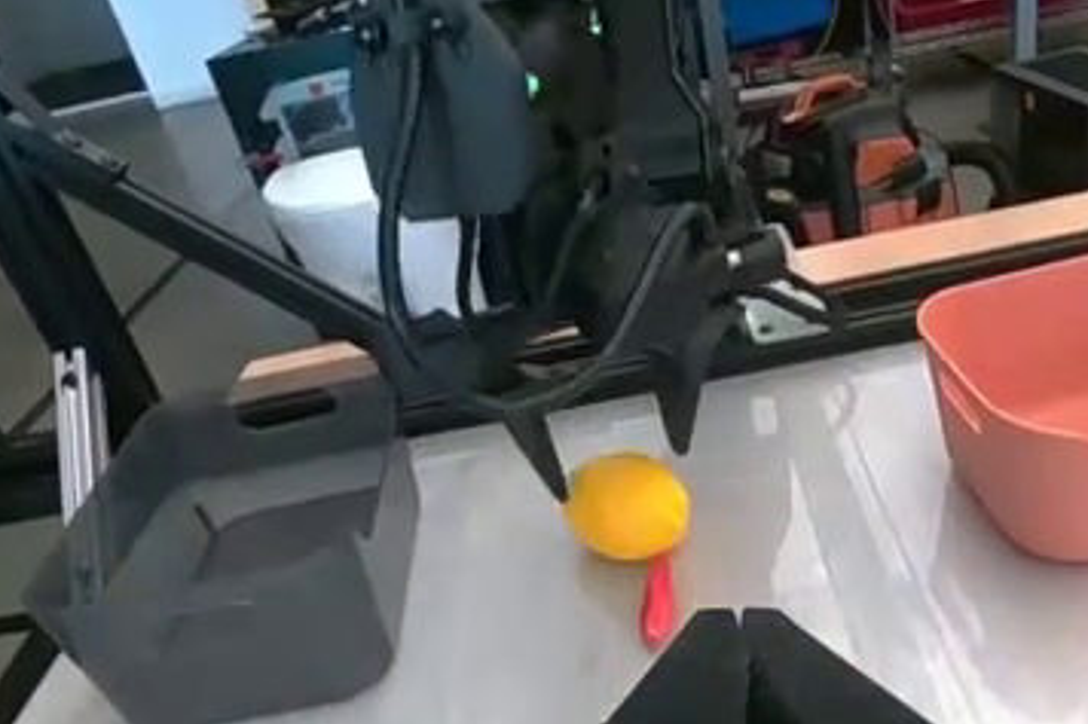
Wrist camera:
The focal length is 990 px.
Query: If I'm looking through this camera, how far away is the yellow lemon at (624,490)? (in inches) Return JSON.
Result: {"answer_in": 18.5}
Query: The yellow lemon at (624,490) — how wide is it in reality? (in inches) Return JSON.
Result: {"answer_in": 2.3}
